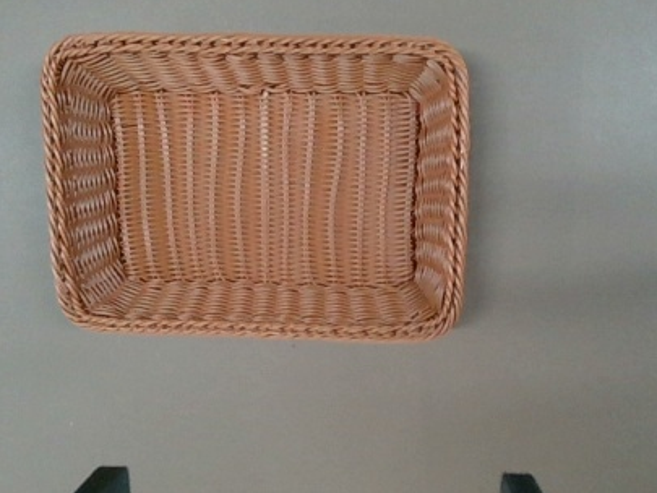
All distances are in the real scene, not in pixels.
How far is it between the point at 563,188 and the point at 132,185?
1.280 feet

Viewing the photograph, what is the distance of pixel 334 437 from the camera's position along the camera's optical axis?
0.598 metres

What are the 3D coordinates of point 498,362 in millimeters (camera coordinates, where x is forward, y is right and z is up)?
(577, 159, -108)

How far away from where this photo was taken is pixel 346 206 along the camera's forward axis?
0.571 meters

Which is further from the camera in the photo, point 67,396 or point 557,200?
point 67,396

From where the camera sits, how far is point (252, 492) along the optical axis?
61.2 centimetres

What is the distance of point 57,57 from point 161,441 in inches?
14.15

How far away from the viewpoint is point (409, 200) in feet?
1.857

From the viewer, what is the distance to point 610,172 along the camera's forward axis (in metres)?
0.550

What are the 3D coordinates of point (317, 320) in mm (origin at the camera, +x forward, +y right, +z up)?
(541, -9, -64)

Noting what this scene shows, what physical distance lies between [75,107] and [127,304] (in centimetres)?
17.4

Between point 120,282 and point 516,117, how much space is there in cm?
38.8

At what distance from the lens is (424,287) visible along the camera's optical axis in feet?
1.823

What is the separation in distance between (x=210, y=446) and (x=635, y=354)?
413mm

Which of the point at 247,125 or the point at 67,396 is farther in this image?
the point at 67,396

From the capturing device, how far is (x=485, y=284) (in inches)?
22.42

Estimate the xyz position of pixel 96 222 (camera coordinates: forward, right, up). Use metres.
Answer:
(0.570, -0.206, 0.021)

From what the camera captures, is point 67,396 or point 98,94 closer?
point 98,94

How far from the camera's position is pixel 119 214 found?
1.933 feet

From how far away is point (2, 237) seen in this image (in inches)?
23.65

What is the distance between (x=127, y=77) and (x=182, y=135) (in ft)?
0.217
